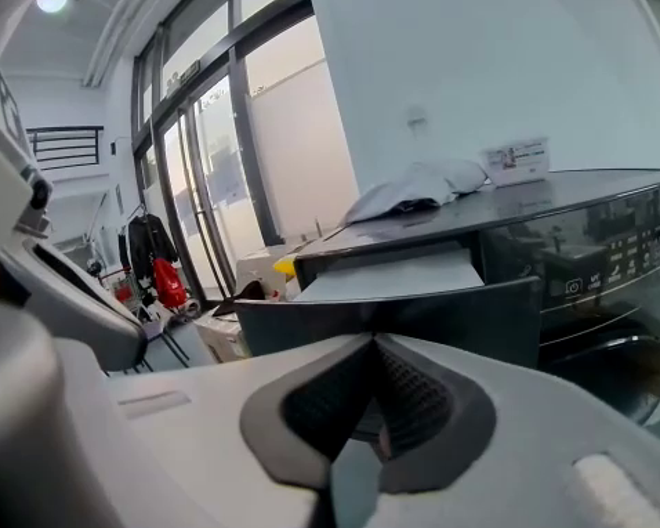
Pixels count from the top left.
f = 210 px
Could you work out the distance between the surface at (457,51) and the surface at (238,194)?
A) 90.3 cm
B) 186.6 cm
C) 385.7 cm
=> B
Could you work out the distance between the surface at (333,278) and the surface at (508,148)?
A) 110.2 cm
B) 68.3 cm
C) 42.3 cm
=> C
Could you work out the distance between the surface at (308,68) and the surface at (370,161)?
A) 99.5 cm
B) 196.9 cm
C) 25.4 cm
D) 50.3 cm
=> A
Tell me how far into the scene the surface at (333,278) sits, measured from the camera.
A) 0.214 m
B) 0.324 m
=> A
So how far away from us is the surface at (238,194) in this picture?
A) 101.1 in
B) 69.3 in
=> B
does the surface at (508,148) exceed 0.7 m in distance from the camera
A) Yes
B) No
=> B
